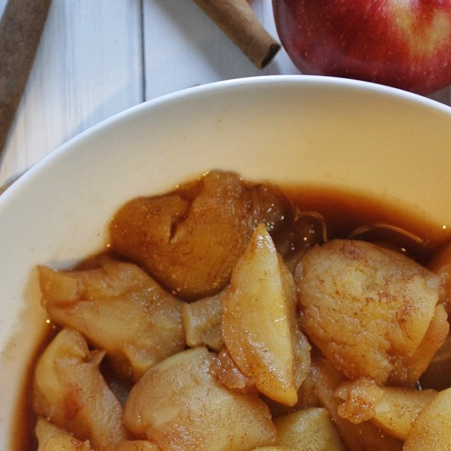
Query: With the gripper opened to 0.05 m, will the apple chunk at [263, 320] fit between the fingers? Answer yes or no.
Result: Yes
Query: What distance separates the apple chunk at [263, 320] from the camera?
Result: 31.5 cm
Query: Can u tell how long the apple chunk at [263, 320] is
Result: 5.6 cm
